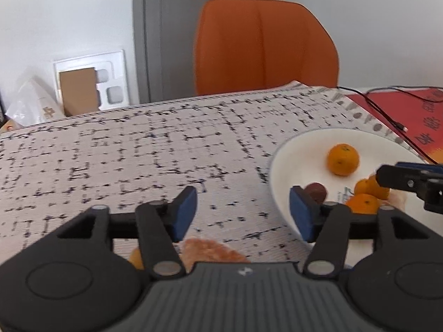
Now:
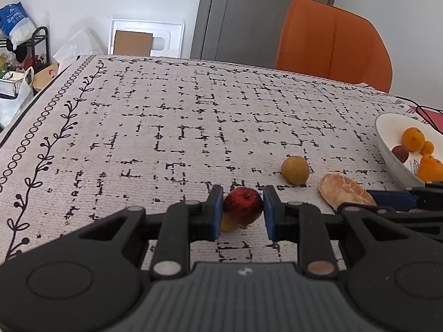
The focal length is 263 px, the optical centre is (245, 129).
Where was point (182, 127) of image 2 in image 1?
[49, 219]
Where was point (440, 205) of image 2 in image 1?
hidden
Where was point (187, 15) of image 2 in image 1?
[123, 40]
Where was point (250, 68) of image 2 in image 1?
[144, 109]
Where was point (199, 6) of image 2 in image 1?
[133, 28]
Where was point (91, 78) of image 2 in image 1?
out of view
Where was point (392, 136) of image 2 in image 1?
[308, 165]
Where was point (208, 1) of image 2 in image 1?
[141, 21]
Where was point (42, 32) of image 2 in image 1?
out of view
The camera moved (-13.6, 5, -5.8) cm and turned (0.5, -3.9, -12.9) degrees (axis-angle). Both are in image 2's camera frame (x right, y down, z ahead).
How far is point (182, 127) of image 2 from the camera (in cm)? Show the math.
Same point in image 1: (49, 219)
Lens distortion: too large to triangulate
Depth: about 27.1 cm
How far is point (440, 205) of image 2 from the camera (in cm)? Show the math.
Same point in image 1: hidden, so can't triangulate
Depth: about 17.0 cm
